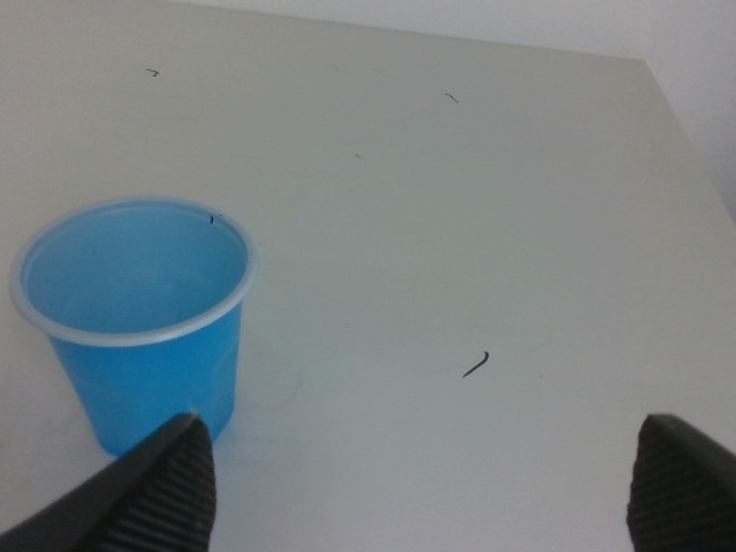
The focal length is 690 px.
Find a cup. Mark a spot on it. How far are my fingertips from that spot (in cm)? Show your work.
Where the fingertips would meet: pixel (423, 466), depth ~ 11.9 cm
Cup: pixel (138, 313), depth ~ 25.2 cm
Ahead = object depth - fingertip depth = 25.2 - 11.9 = 13.3 cm
Right of the fingertips ~ -9.5 cm
Down from the fingertips ~ -2.0 cm
Distance = sqrt(ahead**2 + right**2 + down**2) = sqrt(13.3**2 + (-9.5)**2 + (-2.0)**2) = 16.5 cm
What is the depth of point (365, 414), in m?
0.274
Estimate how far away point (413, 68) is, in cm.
54.8
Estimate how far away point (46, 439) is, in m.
0.251
